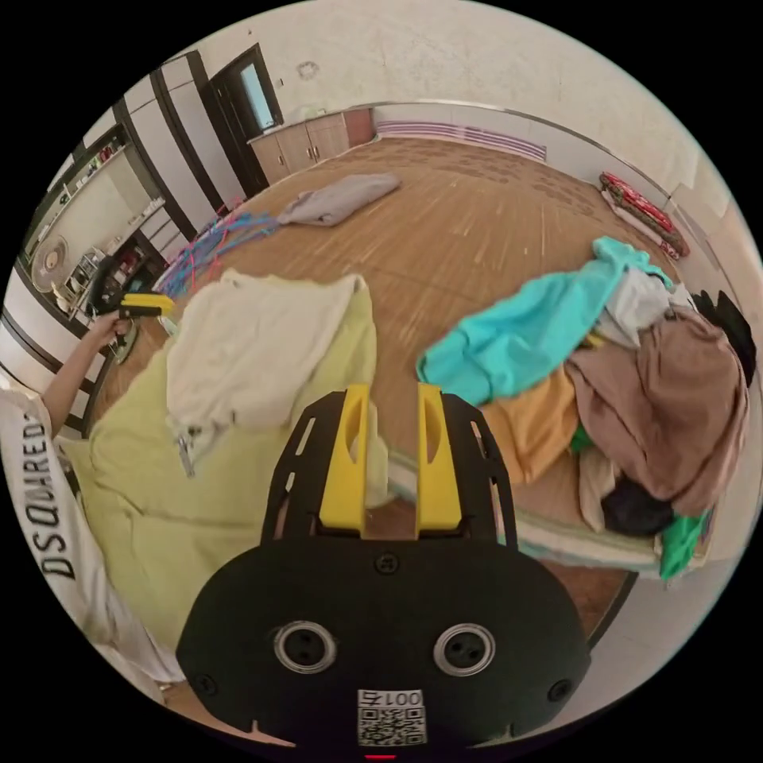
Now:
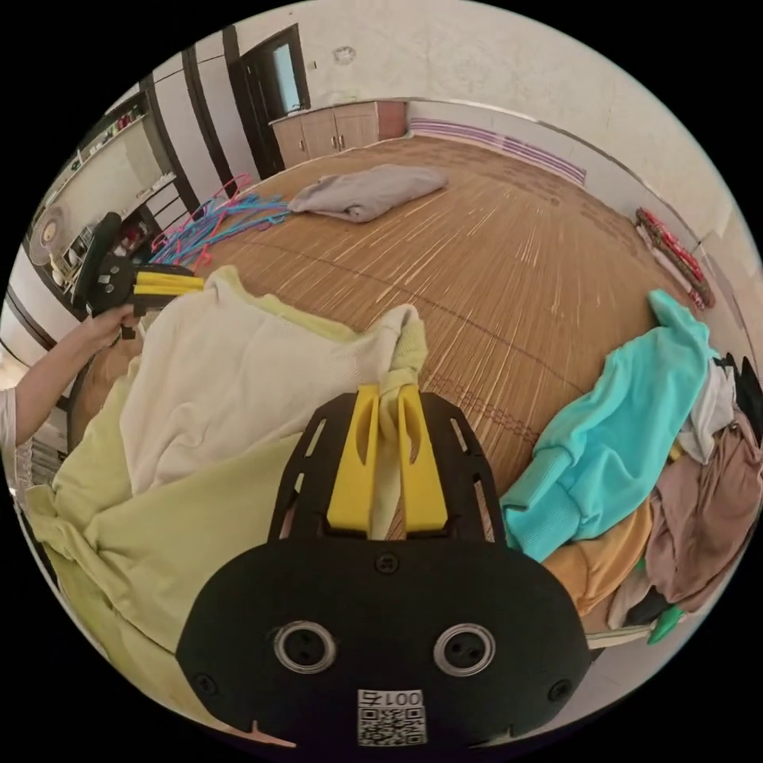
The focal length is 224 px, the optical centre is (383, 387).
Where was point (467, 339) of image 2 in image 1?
[401, 287]
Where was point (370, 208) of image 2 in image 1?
[337, 215]
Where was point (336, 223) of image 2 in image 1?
[314, 229]
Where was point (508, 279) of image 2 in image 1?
[438, 247]
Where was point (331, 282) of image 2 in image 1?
[313, 268]
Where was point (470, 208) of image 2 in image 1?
[417, 201]
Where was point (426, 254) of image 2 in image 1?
[377, 241]
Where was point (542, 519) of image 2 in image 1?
[454, 381]
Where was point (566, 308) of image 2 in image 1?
[488, 260]
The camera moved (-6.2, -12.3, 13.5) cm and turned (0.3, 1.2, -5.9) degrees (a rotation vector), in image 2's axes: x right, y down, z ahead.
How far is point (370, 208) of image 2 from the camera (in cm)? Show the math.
Same point in image 1: (337, 215)
Lens distortion: too large to triangulate
Depth by eye ≈ 37.0 cm
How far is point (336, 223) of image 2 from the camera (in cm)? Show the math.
Same point in image 1: (314, 229)
Lens distortion: too large to triangulate
Depth by eye ≈ 40.0 cm
